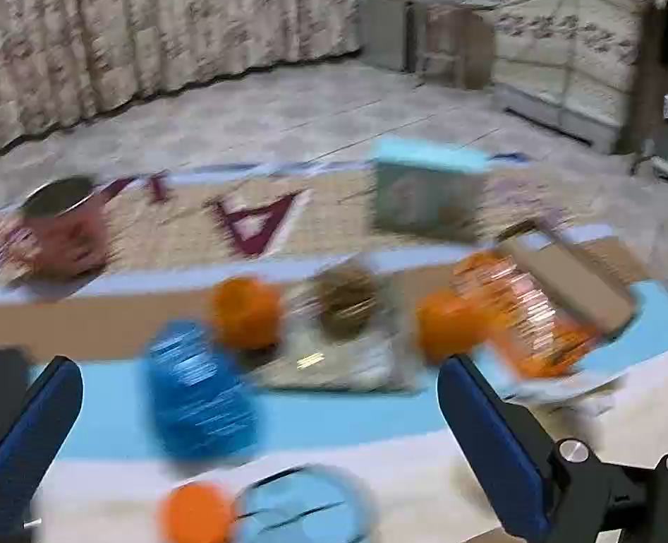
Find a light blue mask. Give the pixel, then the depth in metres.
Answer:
[307,524], 0.201 metres

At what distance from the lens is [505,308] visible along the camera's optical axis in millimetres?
325

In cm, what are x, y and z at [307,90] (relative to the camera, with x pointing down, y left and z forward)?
(-102.5, 12.5, 233.0)

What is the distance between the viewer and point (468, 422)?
95 millimetres

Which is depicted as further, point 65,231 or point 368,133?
point 368,133

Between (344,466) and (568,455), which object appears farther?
(344,466)

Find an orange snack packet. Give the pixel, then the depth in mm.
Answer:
(526,325), 312 mm

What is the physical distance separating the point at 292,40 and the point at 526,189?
2578mm

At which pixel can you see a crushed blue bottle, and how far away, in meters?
(198, 400), 0.222 meters

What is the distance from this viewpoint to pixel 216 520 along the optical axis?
0.187 m

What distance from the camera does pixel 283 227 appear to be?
1.344ft

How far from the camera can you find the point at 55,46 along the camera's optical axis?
1611 mm

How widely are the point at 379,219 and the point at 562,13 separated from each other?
198.1cm

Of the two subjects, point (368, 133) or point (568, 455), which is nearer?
point (568, 455)

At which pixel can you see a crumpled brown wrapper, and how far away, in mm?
(345,298), 291 mm

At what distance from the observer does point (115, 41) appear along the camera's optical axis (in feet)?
5.993

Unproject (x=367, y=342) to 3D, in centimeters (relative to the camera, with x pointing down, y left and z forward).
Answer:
(4.9, -2.4, 30.0)

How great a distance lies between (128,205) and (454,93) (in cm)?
238.3

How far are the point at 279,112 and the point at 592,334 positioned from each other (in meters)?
1.958

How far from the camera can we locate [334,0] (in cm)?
258.5

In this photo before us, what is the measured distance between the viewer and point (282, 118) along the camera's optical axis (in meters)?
1.948

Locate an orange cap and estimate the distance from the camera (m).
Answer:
(198, 516), 0.188 m
